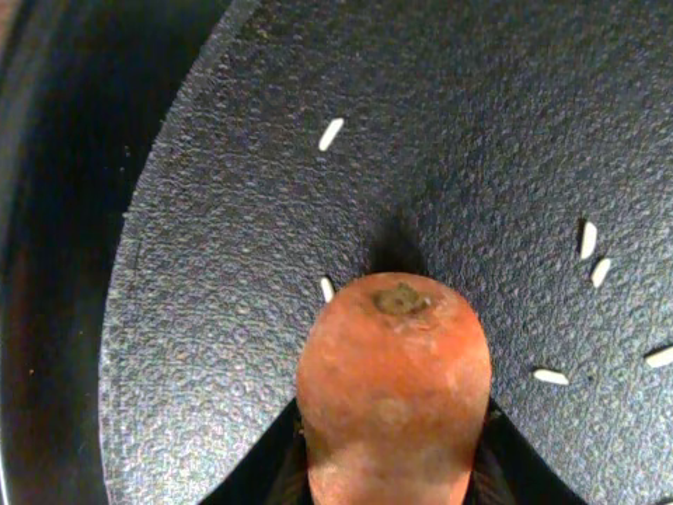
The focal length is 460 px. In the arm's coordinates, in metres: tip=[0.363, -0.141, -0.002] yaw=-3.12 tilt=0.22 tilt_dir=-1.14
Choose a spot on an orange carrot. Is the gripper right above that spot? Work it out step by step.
Orange carrot: pixel (396, 358)
Going straight down, the gripper lands at: (390, 415)
Error right in the image ≈ 0.002 m
Error up in the image ≈ 0.023 m
Image right, in the arm's axes = (cos(yaw), sin(yaw)) = (cos(-3.12), sin(-3.12)) = (-1.000, -0.022)
Image up, in the arm's axes = (-sin(yaw), cos(yaw)) = (0.022, -1.000)
Move = error right × image right + error up × image up = 0.002 × (-1.000, -0.022) + 0.023 × (0.022, -1.000) = (-0.001, -0.023) m
Target = tip + move = (0.363, -0.141) + (-0.001, -0.023) = (0.362, -0.164) m
Length of the move = √((-0.001)² + (-0.023)²) = 0.023 m
Lined up (within 0.02 m)? 0.023 ≥ 0.02, so no
